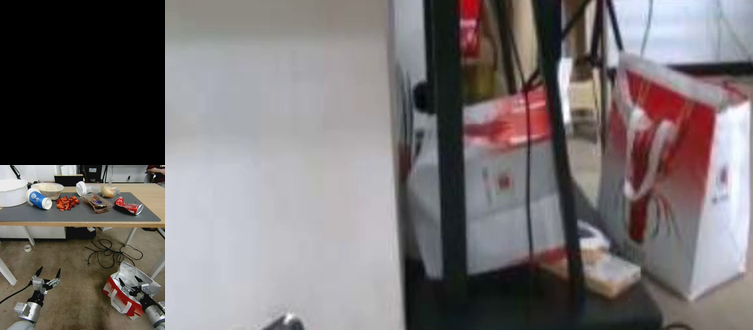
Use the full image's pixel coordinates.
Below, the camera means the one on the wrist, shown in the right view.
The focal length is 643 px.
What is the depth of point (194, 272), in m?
0.833
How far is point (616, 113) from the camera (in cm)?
136.4
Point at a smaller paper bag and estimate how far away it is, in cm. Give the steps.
Position in the image: (679, 173)
Opposite edges: (599, 172), (749, 183)
Size in pixels = sqrt((749 - 599)^2 + (183 - 172)^2) = 150 px
Physical size: about 31.2 cm
Depth = focal length * physical size / size in pixels = 643 * 31.2 / 150 = 133.7 cm
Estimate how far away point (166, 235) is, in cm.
81.4
